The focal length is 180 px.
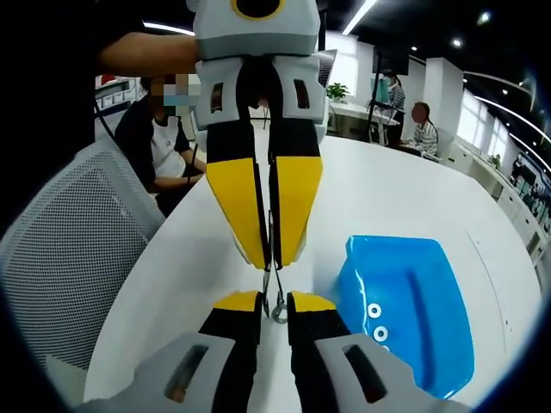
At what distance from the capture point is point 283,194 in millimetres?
74

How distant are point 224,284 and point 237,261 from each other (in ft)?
0.104

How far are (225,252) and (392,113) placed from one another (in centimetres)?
213.2

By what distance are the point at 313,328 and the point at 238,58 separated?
15.6 centimetres

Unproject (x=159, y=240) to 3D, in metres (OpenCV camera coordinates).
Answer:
(-0.156, 0.040, 0.205)

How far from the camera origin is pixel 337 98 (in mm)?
2414

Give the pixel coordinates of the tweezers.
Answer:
[265,285]

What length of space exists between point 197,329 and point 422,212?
0.397 meters

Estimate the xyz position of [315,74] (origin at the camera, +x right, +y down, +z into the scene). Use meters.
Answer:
(0.024, -0.086, 0.090)

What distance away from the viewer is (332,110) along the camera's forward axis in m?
1.778

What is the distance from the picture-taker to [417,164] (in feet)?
1.587

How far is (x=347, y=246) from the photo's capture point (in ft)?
0.486

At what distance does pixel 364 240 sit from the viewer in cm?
15.1

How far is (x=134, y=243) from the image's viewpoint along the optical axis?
19.8cm

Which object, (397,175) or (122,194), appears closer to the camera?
(122,194)

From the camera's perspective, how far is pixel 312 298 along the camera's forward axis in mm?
93

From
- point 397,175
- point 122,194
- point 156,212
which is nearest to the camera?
point 122,194
